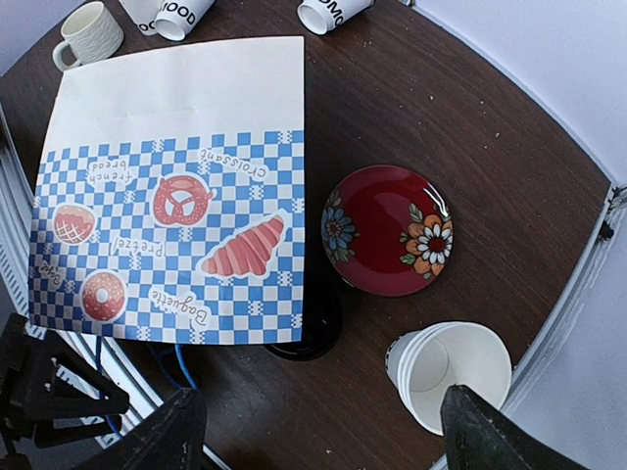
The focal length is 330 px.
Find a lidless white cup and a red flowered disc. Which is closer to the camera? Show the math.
Lidless white cup: pixel (320, 17), depth ≈ 43.4 cm
Red flowered disc: pixel (386, 219), depth ≈ 38.7 cm
Depths: 38.7 < 43.4
Answer: red flowered disc
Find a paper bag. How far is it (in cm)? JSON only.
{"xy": [168, 234], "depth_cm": 25.4}
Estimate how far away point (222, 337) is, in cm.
24.3
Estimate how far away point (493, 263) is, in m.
0.383
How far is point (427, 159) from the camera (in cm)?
41.7
